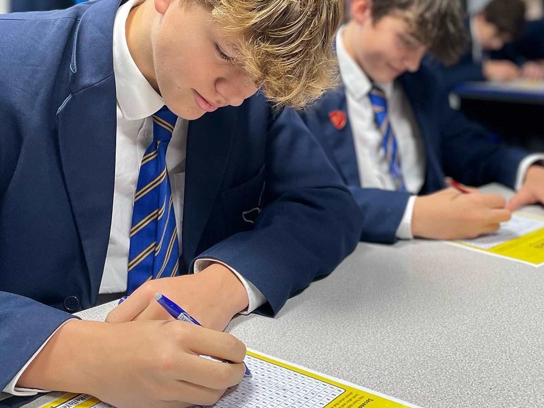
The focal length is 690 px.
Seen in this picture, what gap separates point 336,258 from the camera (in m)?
1.12

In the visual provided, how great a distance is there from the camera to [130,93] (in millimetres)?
1014

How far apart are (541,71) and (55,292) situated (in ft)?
11.6

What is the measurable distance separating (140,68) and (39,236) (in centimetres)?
29

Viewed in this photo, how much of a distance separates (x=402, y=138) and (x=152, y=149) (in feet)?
2.96

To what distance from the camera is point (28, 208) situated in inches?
39.0

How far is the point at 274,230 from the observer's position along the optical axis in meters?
1.07

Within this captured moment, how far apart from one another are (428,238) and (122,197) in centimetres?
58

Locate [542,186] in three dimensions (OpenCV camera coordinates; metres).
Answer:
(0.60, -0.04, 1.52)

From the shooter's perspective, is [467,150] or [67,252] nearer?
[67,252]

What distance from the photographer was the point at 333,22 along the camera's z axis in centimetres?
93

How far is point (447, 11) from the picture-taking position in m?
1.63

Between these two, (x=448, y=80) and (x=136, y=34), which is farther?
(x=448, y=80)

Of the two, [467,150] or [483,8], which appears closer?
[467,150]

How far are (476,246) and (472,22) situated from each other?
11.2ft

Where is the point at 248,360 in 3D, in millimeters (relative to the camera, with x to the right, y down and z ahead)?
(-29, 189, 834)

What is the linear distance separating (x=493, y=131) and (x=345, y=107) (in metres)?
1.90

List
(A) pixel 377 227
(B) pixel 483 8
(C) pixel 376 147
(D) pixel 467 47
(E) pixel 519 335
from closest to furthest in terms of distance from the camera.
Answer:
1. (E) pixel 519 335
2. (A) pixel 377 227
3. (C) pixel 376 147
4. (D) pixel 467 47
5. (B) pixel 483 8

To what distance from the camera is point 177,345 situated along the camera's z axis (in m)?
0.73

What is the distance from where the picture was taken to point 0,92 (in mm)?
936

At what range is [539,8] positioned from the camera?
17.8 ft

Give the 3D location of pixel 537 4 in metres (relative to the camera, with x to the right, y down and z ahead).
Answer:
(2.12, -1.60, 5.45)

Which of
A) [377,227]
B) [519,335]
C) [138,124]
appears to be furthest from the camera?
[377,227]
